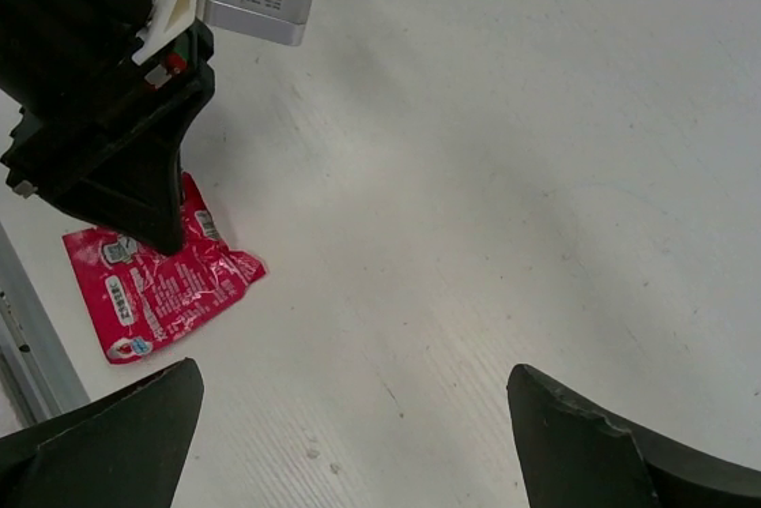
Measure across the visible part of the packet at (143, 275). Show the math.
Actual size ≈ 9.3 cm
Opposite edges: (86, 306), (219, 237)
Size in the image = sqrt((219 - 86)^2 + (306 - 237)^2) = 150 px
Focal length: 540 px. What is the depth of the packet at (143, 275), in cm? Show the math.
Distance = focal length * actual size / size in the image = 540 * 9.3 / 150 = 33.5 cm
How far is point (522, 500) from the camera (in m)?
0.290
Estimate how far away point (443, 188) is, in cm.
32.4
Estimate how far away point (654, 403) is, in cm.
29.2
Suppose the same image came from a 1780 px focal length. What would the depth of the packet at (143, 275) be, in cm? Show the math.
Distance = focal length * actual size / size in the image = 1780 * 9.3 / 150 = 110.4 cm
